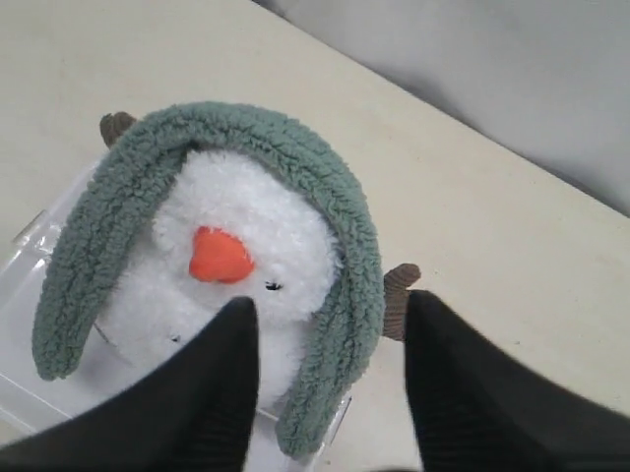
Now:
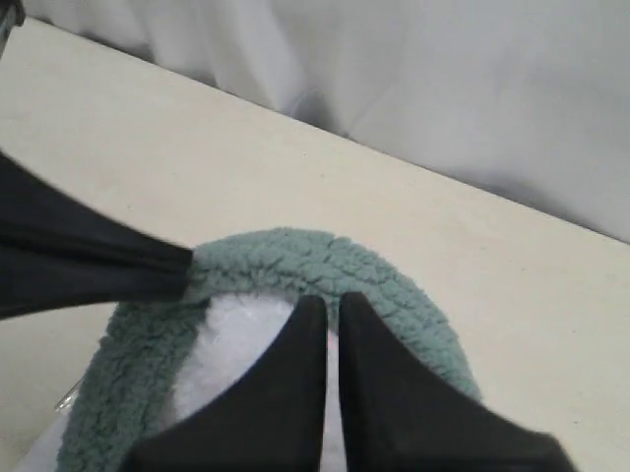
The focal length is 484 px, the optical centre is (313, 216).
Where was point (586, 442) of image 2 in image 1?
[440, 288]
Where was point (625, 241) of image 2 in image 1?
[500, 143]
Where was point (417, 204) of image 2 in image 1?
[342, 92]
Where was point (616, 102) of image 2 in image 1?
[515, 26]
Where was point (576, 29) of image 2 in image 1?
out of view
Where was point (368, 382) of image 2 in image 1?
on the gripper
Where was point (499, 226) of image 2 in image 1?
[406, 120]
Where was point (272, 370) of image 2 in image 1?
on the gripper
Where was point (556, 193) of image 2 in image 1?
[456, 96]
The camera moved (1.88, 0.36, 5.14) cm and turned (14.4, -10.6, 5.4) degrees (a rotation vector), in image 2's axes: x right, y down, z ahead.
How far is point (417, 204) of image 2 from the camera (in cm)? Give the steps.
Match in image 1: (342, 92)
Lens distortion: small
With the camera's turn undone = (342, 92) rotated by (-14.4, 10.6, -5.4) degrees = (426, 208)
Parallax in x = 426 - 417 = 9 px, too small to triangulate
Depth by eye ≈ 40.1 cm
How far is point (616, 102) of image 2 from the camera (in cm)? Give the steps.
Match in image 1: (515, 26)
Lens distortion: small
With the camera's turn undone = (515, 26) rotated by (-14.4, 10.6, -5.4) degrees = (596, 123)
Parallax in y = 123 - 102 = 21 px
Pixels from centre = 123 - 216 = -93 px
Depth = (focal length * move down - pixels from centre * move ahead) / parallax = (484 * 0.36 - (-93) * 5.14) / 21 = (174.24 - (-478.02)) / 21 = 652.26 / 21 = 31.1 cm
